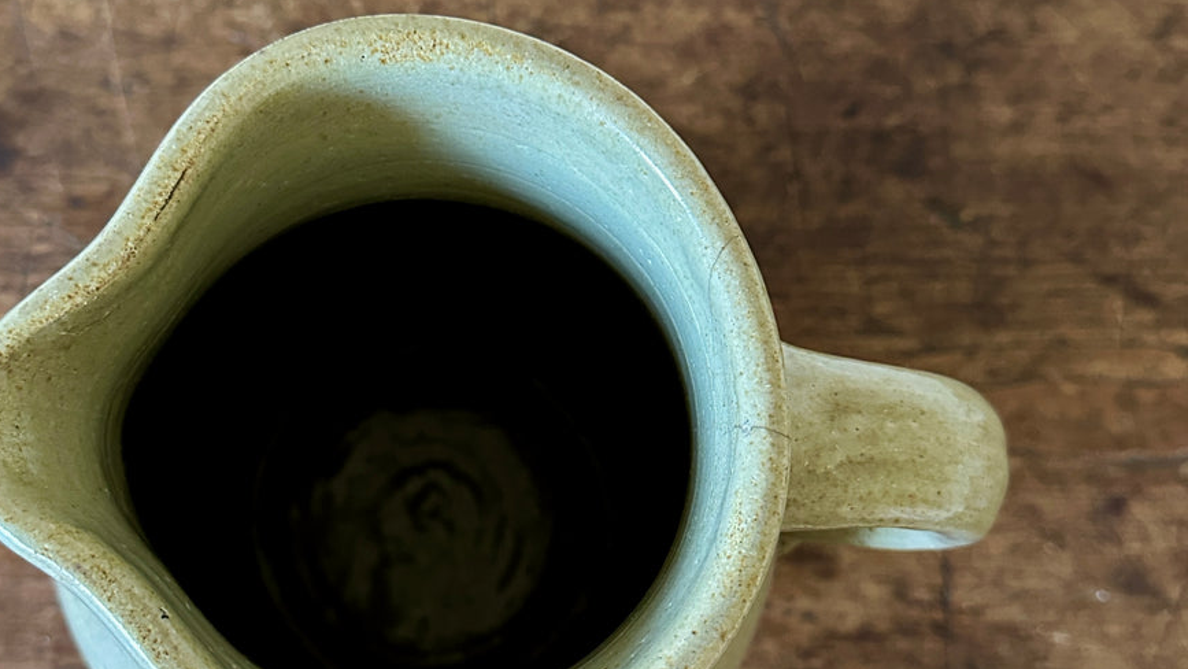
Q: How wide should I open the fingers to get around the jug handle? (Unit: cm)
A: 2.8
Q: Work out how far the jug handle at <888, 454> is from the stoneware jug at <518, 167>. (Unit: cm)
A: 7.4
